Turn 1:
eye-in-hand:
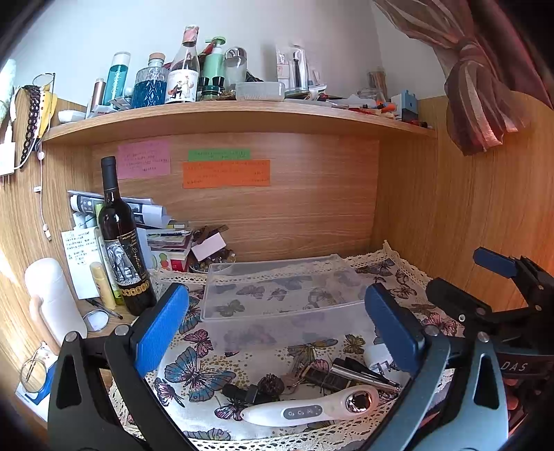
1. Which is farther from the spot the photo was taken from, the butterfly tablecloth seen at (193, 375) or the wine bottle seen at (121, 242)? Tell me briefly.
The wine bottle, it's more distant.
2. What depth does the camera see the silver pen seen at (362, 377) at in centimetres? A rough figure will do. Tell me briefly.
I'd estimate 21 cm.
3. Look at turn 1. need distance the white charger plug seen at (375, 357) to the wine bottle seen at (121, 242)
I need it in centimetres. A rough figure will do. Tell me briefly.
Around 41 cm.
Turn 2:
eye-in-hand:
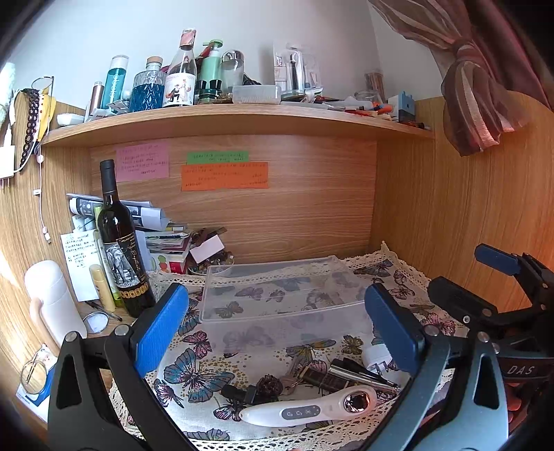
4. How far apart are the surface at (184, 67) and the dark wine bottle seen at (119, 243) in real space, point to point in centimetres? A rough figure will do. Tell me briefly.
About 30 cm.
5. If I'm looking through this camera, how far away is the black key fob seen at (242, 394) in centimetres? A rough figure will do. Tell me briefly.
I'd say 19 cm.
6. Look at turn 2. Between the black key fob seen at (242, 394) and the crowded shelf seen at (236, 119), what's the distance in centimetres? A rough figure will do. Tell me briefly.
About 37 cm apart.
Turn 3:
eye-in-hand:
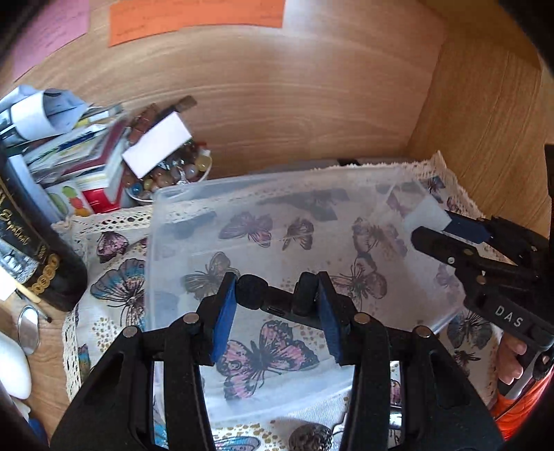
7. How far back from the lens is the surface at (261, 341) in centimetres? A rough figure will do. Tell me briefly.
It's about 15 cm away.
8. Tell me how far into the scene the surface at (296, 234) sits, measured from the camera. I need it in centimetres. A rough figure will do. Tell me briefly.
Depth: 23 cm.
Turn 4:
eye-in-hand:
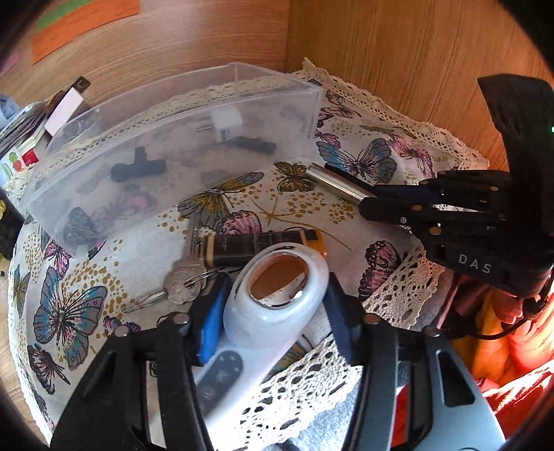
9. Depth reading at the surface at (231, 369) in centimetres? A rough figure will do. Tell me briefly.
8 cm.
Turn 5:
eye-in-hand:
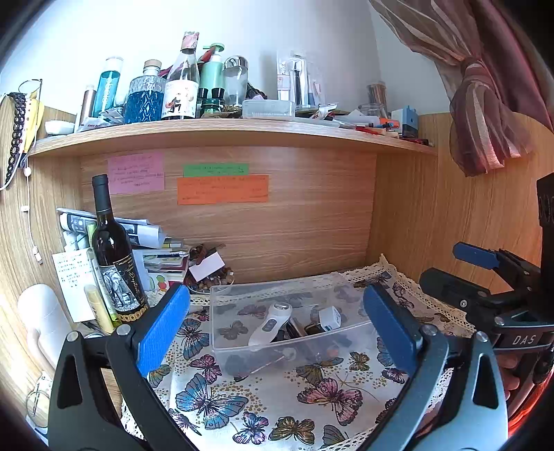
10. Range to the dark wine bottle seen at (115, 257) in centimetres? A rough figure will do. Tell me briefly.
It's 25 cm away.
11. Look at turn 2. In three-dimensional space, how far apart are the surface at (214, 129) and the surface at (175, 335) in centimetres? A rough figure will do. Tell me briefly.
approx 38 cm
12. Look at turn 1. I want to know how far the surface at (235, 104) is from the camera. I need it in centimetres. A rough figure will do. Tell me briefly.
24 cm or so.
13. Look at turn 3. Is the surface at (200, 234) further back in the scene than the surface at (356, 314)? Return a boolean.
True
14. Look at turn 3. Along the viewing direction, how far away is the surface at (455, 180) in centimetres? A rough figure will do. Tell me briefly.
I'd say 28 cm.
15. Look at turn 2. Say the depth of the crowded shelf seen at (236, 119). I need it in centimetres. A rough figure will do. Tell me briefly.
Roughly 29 cm from the viewpoint.
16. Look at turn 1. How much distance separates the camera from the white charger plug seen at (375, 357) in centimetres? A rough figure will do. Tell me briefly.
Roughly 21 cm from the viewpoint.
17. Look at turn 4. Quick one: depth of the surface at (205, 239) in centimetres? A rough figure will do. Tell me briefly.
Its depth is about 13 cm.
